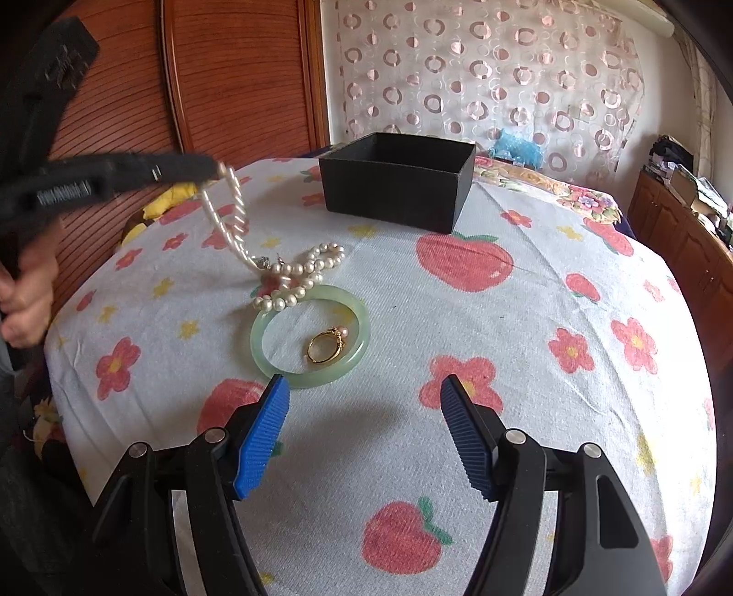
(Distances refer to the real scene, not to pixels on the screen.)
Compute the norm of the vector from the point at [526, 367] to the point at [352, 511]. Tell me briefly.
Straight line: 4.6 inches.
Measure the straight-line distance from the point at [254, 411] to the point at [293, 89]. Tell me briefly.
Best guess: 54.6 inches.
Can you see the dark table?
no
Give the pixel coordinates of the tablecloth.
[550, 367]
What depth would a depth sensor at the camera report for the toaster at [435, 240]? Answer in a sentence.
The camera can't see the toaster from here.
